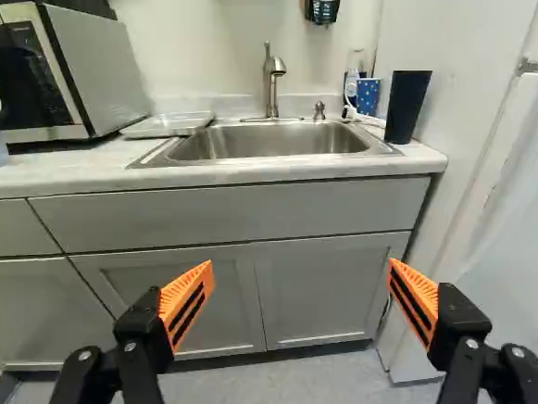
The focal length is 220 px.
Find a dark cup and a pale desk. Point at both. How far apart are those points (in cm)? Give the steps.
Dark cup: pixel (405, 107), depth ≈ 55.3 cm
Pale desk: pixel (87, 169), depth ≈ 47.9 cm
Offset in the image plane ≈ 75.1 cm
Depth offset = 55.3 - 47.9 = 7.4 cm
Straight-line distance = sqrt(offset in the image plane^2 + depth offset^2) = sqrt(75.1^2 + 7.4^2) = 75.5 cm
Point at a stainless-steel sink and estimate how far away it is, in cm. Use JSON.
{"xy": [263, 143], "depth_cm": 89.5}
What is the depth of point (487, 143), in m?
0.41
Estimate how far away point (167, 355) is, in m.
0.12
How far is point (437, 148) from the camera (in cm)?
54.9
